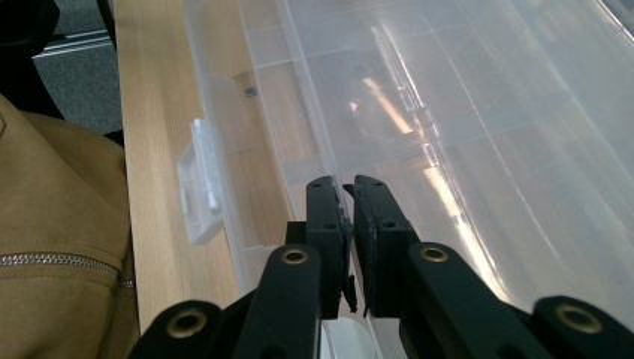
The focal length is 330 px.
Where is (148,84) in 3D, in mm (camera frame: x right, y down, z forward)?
(-176, -100, 340)

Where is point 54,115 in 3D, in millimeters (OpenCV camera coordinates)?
(-284, -69, 349)

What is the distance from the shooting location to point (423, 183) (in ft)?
0.753

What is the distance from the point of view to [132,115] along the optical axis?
0.324m

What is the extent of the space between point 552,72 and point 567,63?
0.043 ft

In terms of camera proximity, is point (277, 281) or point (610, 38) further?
point (610, 38)

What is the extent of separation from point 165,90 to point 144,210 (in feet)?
0.432

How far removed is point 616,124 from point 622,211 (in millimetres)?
61

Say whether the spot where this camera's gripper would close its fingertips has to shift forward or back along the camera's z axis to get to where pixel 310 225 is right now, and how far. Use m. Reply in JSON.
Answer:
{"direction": "back", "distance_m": 0.029}

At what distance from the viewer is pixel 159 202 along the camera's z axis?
0.286 m

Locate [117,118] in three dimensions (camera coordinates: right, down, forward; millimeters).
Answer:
(-637, -194, 1034)

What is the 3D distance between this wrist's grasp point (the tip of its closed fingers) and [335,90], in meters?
0.154

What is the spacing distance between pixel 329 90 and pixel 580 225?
0.641ft

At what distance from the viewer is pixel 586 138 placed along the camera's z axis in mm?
227

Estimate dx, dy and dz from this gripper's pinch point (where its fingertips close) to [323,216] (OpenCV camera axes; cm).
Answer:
(-0.7, 0.3, -2.5)

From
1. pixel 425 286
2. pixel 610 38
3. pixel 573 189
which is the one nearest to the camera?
pixel 425 286

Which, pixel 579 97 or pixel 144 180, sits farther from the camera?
pixel 144 180

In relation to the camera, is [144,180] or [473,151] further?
[144,180]

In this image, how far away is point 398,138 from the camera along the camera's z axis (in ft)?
0.778

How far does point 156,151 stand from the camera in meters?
0.307

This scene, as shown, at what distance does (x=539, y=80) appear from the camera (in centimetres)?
24.1

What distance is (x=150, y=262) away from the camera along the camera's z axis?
26.4 centimetres

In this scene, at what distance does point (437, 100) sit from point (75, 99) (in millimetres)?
1224

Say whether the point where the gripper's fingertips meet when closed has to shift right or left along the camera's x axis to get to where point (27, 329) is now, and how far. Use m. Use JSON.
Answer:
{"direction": "left", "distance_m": 0.178}

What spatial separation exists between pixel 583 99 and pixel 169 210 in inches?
13.22

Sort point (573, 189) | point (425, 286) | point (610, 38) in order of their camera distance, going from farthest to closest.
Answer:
point (610, 38) > point (573, 189) > point (425, 286)

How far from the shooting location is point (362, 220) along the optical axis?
0.289ft
